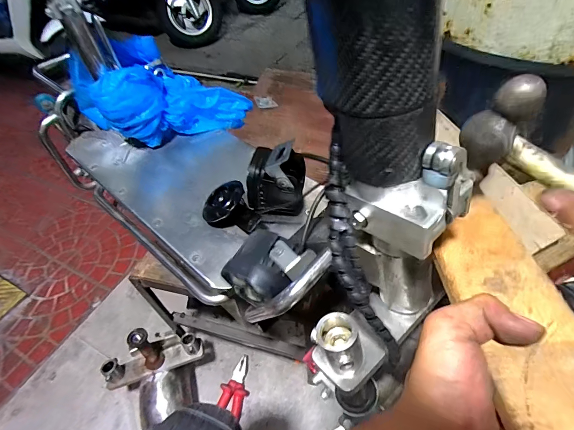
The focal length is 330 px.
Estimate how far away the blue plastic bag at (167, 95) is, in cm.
57.9
